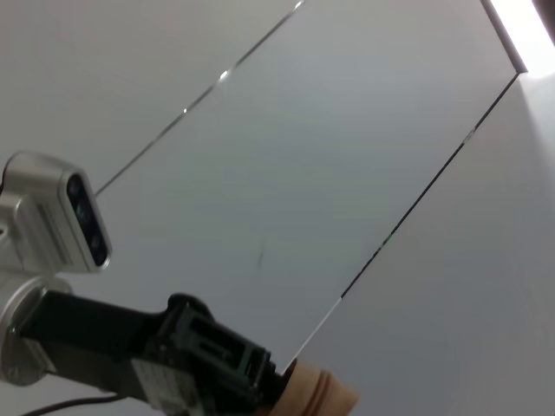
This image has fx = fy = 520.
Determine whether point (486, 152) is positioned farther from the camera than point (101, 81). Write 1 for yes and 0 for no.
1
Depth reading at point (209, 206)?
Approximately 76.3 centimeters.
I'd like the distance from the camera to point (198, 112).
Approximately 74.0 centimeters.
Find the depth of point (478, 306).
Approximately 76.6 centimeters.
